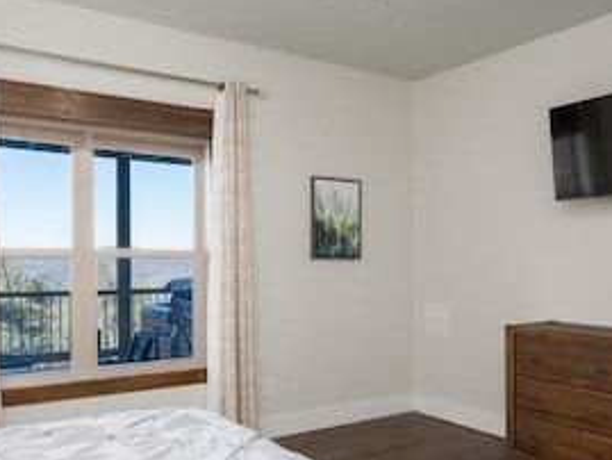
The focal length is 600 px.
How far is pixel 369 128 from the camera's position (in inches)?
189

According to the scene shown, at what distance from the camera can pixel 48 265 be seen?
12.0 feet

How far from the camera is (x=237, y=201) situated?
3.97 metres

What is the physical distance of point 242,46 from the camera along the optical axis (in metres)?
4.19

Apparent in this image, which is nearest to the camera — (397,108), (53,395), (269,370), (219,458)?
(219,458)

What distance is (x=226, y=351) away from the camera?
383cm

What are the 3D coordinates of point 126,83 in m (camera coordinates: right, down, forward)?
(-1.12, -0.90, 3.73)

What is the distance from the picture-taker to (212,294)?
3871 mm

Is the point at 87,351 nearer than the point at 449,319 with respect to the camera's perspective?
Yes

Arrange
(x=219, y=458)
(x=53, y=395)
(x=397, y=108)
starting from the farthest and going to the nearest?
(x=397, y=108) > (x=53, y=395) > (x=219, y=458)

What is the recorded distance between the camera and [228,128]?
156 inches

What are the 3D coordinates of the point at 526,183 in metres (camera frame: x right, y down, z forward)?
(1.49, -0.31, 4.22)

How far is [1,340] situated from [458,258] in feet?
10.6

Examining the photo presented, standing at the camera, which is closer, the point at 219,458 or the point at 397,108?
the point at 219,458

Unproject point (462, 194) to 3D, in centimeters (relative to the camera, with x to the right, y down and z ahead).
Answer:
(117, -25, 465)

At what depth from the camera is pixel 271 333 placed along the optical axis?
4218 millimetres

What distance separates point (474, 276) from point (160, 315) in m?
2.32

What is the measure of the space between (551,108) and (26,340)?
3.64m

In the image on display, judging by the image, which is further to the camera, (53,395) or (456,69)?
(456,69)

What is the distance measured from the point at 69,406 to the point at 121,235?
44.5 inches

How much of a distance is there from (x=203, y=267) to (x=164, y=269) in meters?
0.27

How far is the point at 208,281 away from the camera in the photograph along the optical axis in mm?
3984

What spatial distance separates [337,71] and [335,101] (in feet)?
0.75
